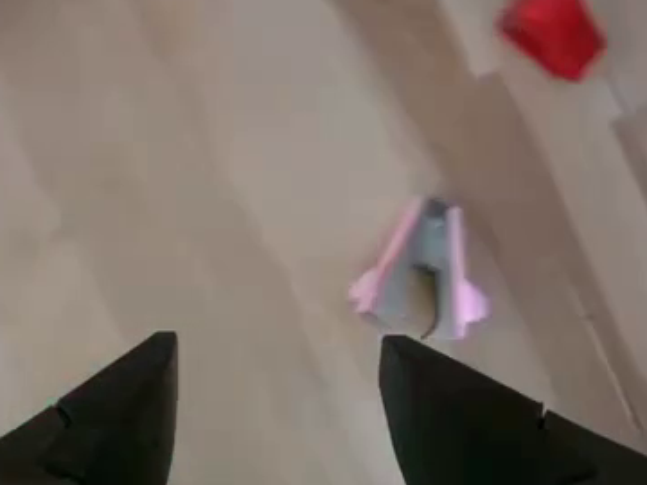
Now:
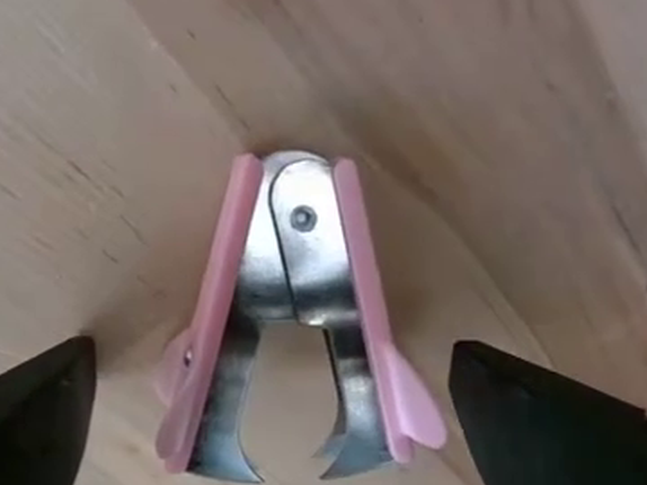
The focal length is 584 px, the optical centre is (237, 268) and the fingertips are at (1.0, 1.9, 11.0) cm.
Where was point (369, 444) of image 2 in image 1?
[448, 326]
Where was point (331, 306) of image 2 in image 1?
[440, 264]
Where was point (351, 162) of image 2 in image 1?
[459, 208]
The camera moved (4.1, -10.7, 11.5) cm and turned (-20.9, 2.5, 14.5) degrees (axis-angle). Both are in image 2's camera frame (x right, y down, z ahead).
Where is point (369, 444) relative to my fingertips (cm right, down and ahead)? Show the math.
In image 1: (448, 326)
Lens distortion: small
Without the rotation = (448, 326) rotated by (20.9, -2.5, -14.5) degrees = (409, 57)
Disparity in y = 57 - 444 = -387 px
Pixels from centre = 57 - 268 = -211 px
Depth = (focal length * move down - pixels from centre * move ahead) / disparity = (584 * (-10.7) - (-211) * 11.5) / (-387) = (-6248.8 - (-2426.5)) / (-387) = -3822.3 / (-387) = 9.9 cm
Right of the camera = (x - centre x) * depth / focal length = (369 - 237) * 9.9 / 584 = 2.2 cm
Down from the camera = (y - centre y) * depth / focal length = (444 - 268) * 9.9 / 584 = 3.0 cm
From the fingertips = (right, down, depth) - fingertips = (2.2, 3.0, 9.9) - (1.0, 1.9, 11.0) = (1.2, 1.1, -1.1) cm
Between the fingers? yes
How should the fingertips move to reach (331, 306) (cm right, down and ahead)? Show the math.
In image 1: (440, 264)
Lens distortion: small
Without the rotation = (440, 264) rotated by (20.9, -2.5, -14.5) degrees = (392, -9)
Disparity in y = -9 - 306 = -315 px
Pixels from centre = -9 - 268 = -277 px
Depth = (focal length * move down - pixels from centre * move ahead) / disparity = (584 * (-10.7) - (-277) * 11.5) / (-315) = (-6248.8 - (-3185.5)) / (-315) = -3063.3 / (-315) = 9.7 cm
Right of the camera = (x - centre x) * depth / focal length = (331 - 237) * 9.7 / 584 = 1.6 cm
Down from the camera = (y - centre y) * depth / focal length = (306 - 268) * 9.7 / 584 = 0.6 cm
From the fingertips = (right, down, depth) - fingertips = (1.6, 0.6, 9.7) - (1.0, 1.9, 11.0) = (0.6, -1.3, -1.3) cm
Between the fingers? maybe
